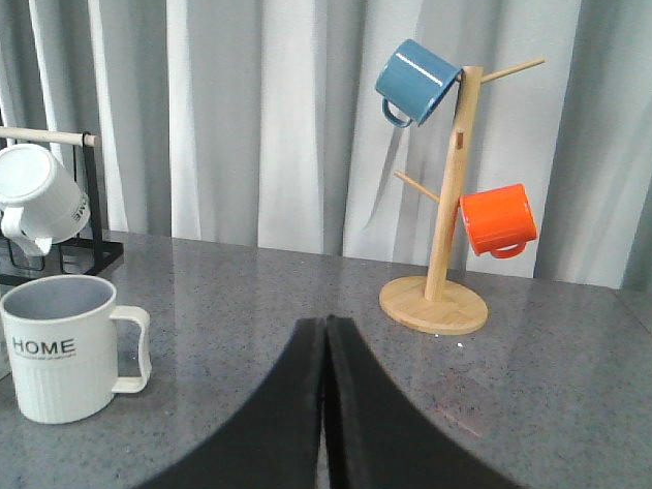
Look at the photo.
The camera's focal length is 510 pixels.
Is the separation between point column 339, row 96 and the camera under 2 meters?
yes

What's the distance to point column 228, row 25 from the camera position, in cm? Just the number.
68.5

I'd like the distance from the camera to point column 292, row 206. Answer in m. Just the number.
0.753

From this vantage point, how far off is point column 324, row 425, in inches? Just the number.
4.4

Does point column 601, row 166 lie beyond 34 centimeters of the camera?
yes

